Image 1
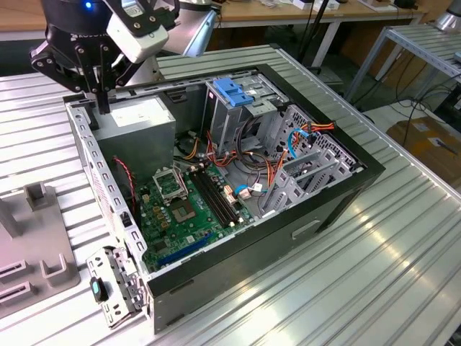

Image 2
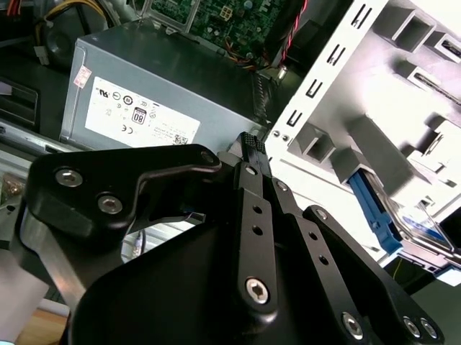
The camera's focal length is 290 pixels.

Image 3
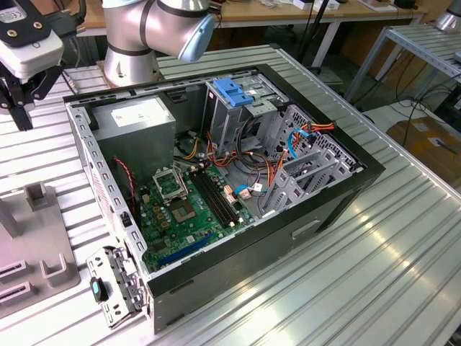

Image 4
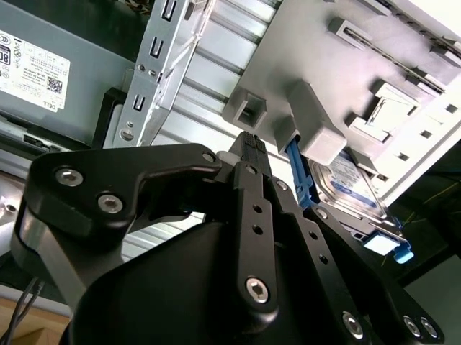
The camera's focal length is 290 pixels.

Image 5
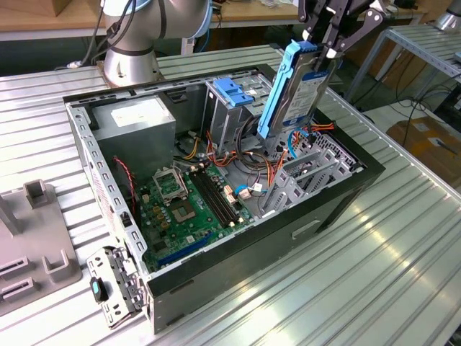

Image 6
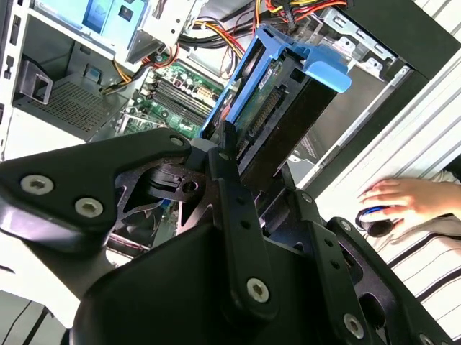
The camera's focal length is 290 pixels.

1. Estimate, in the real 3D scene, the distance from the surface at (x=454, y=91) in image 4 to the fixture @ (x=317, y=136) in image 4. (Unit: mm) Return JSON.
{"answer_mm": 245}
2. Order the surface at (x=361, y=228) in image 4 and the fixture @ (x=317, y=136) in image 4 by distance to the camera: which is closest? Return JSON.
{"answer": "fixture @ (x=317, y=136) in image 4"}
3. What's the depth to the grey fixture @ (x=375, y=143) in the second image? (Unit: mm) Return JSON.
{"answer_mm": 312}
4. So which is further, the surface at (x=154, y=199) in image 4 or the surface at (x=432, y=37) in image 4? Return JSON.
{"answer": "surface at (x=432, y=37) in image 4"}
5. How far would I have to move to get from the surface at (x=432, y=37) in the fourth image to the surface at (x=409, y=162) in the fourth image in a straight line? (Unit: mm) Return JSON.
{"answer_mm": 172}
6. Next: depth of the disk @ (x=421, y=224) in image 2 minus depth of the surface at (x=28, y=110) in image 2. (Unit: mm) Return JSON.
{"answer_mm": 100}
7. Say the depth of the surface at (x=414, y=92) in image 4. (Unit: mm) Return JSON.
{"answer_mm": 334}
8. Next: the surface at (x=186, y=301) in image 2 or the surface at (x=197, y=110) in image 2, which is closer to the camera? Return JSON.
{"answer": "surface at (x=186, y=301) in image 2"}
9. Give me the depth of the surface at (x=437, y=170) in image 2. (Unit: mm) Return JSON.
{"answer_mm": 381}
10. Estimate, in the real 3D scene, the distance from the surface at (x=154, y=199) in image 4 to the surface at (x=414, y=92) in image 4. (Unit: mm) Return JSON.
{"answer_mm": 355}
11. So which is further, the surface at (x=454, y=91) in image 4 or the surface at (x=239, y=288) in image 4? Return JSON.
{"answer": "surface at (x=454, y=91) in image 4"}
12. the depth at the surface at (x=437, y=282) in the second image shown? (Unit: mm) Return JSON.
{"answer_mm": 1709}
